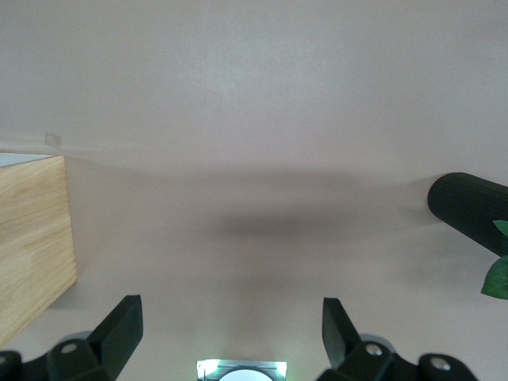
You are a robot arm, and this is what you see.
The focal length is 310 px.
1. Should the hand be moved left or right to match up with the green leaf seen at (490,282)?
right
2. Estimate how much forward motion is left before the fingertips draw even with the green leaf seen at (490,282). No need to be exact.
around 7 inches
